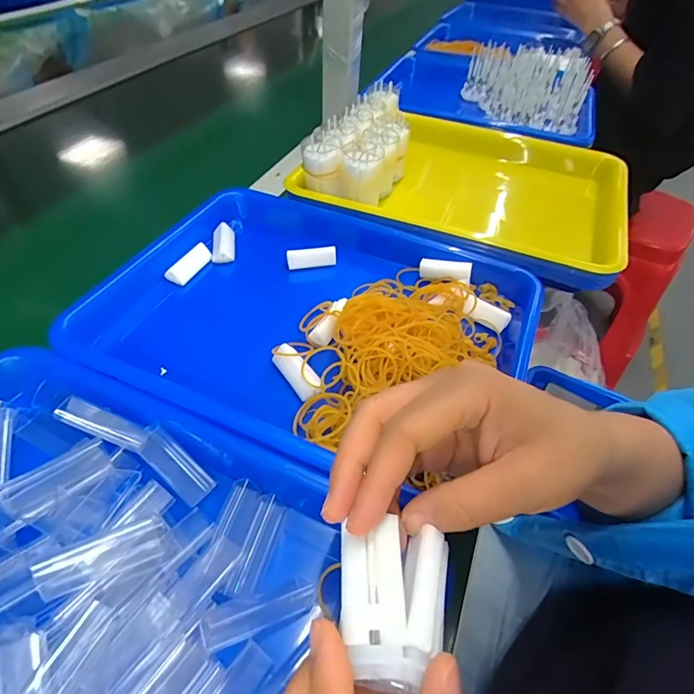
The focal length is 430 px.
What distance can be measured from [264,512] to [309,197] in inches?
11.74

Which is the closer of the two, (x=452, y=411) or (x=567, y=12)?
(x=452, y=411)

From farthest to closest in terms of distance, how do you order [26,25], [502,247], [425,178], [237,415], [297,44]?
[297,44] → [26,25] → [425,178] → [502,247] → [237,415]

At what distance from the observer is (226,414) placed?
0.27 meters

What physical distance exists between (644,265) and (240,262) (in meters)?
1.01

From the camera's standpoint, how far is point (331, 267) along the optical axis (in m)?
0.42

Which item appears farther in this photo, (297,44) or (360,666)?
(297,44)

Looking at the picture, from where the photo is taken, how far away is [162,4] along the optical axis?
1359mm

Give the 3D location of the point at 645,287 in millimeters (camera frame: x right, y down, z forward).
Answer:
(729, -146, 1052)

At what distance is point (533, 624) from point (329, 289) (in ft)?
1.08

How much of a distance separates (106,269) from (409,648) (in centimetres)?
134.8

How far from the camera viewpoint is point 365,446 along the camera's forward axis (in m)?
0.19

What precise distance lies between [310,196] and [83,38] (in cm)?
156.4

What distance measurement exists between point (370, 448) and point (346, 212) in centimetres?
28.7

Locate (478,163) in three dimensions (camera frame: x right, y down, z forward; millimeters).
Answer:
(173, -241, 567)

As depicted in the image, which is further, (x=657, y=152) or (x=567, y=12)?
(x=567, y=12)

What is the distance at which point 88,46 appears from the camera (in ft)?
4.76

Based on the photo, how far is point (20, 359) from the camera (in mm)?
298

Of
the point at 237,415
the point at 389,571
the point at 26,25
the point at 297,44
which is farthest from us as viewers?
the point at 297,44

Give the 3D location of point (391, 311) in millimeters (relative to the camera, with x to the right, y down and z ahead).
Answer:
(34, -26, 326)

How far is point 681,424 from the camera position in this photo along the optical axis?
0.816 ft

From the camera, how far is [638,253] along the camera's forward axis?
3.307 feet

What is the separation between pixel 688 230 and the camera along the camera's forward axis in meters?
1.19
